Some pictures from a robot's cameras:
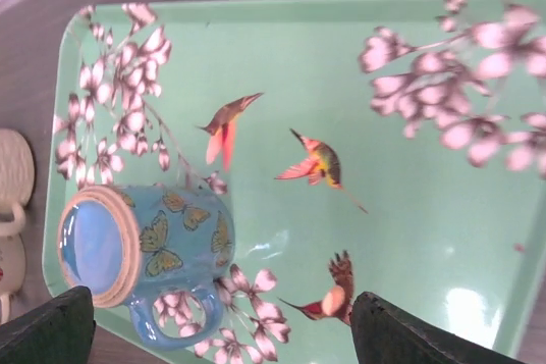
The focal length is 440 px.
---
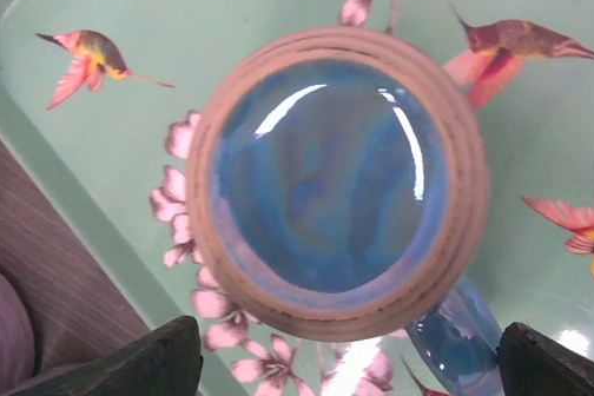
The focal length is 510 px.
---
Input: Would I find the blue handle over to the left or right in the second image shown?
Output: Right.
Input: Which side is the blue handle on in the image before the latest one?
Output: Left.
